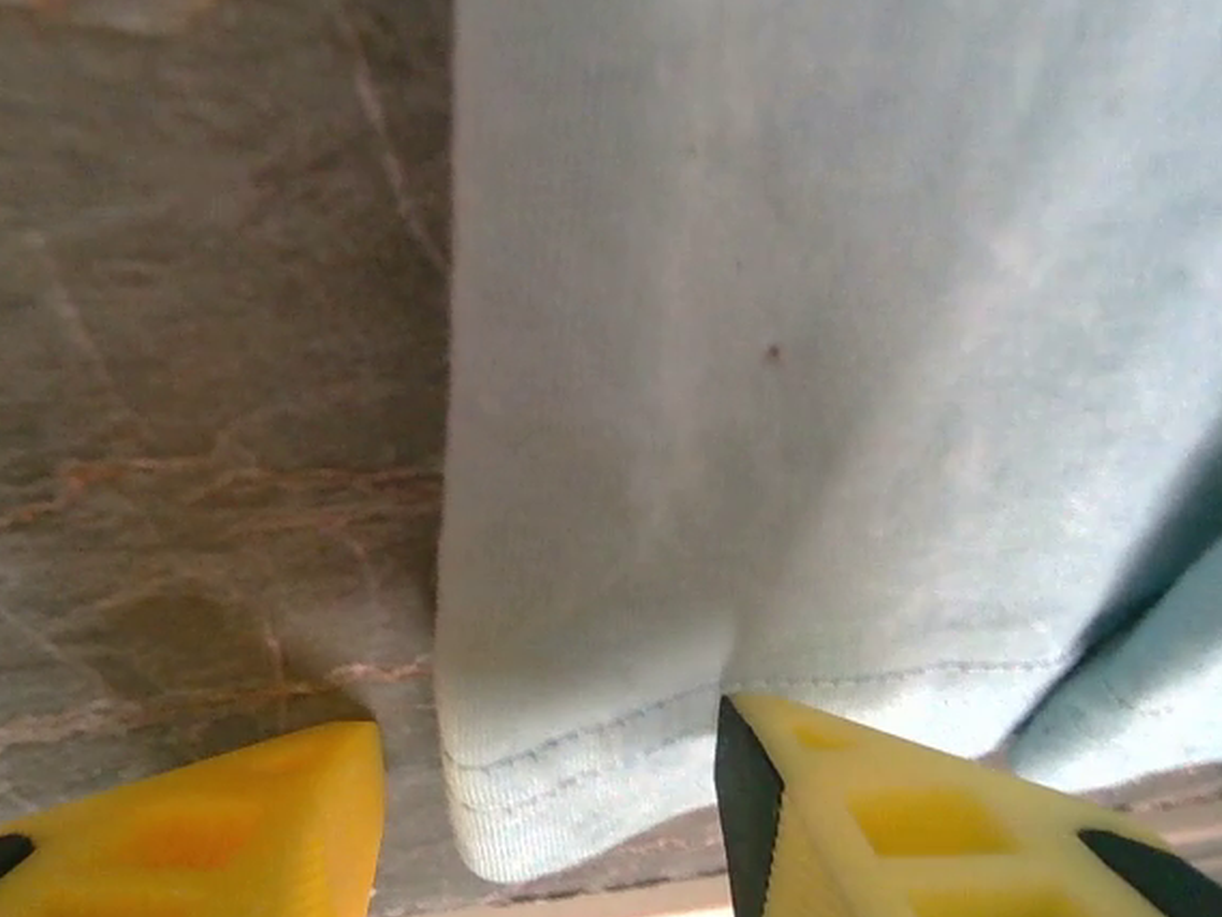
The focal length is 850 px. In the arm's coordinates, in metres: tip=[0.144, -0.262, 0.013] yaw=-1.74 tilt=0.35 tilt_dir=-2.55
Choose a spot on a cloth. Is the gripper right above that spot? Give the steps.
Cloth: pixel (845, 273)
Where the gripper would land: (545, 733)
Gap right in the image ≈ 0.027 m
Gap up in the image ≈ 0.052 m
Image right, in the arm's axes = (cos(yaw), sin(yaw)) = (cos(-1.74), sin(-1.74)) = (-0.168, -0.986)
Image up, in the arm's axes = (-sin(yaw), cos(yaw)) = (0.986, -0.168)
Move = gap right * image right + gap up * image up = 0.027 * (-0.168, -0.986) + 0.052 * (0.986, -0.168) = (0.047, -0.035) m
Goal = tip + move = (0.144, -0.262) + (0.047, -0.035) = (0.191, -0.297) m
Length of the move = sqrt(0.047^2 + (-0.035)^2) = 0.059 m
Lined up (within 0.02 m)? 0.059 >= 0.02, so no
